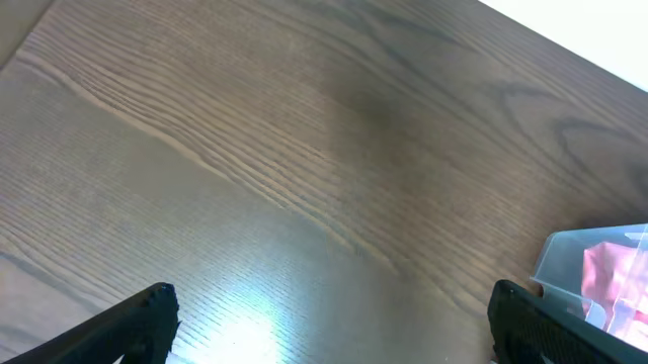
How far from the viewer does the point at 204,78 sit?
0.384 meters

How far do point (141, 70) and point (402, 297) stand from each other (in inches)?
15.73

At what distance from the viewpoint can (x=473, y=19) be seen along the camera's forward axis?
1.371ft

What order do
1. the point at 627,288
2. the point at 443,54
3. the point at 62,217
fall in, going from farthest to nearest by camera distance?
the point at 443,54 > the point at 62,217 > the point at 627,288

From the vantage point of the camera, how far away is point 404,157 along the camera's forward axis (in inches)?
15.38

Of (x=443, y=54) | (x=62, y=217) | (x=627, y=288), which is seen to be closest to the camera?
(x=627, y=288)

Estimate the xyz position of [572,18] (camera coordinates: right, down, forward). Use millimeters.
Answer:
(296, -196, 389)

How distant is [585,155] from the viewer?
408mm

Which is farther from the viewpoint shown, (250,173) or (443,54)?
(443,54)

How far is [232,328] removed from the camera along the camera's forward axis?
354 mm

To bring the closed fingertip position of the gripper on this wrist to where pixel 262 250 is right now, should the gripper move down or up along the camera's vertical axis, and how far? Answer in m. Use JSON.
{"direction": "down", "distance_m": 0.042}

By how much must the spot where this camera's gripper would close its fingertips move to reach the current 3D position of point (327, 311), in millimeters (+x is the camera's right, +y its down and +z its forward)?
(4, 110, 269)

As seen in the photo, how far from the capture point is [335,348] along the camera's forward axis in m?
0.360

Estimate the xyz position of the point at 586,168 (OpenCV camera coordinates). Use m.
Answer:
(0.327, -0.018, 0.406)

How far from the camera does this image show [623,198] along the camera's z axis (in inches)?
15.93

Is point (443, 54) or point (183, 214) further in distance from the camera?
point (443, 54)

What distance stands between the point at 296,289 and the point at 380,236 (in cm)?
11.2

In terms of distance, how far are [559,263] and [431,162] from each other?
0.182 metres

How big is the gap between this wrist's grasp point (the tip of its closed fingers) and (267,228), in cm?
28.2

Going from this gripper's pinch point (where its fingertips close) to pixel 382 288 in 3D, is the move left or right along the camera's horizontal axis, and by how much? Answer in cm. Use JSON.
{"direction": "right", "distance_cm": 6.6}

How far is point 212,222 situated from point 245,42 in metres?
0.217

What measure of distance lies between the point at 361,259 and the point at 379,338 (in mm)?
89

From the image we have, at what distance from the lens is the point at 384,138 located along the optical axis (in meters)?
0.392

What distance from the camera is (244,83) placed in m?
0.387

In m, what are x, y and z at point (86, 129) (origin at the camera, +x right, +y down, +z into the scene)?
(-0.269, -0.060, 0.367)

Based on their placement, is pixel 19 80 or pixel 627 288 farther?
pixel 19 80

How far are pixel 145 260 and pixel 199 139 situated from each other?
14.6cm
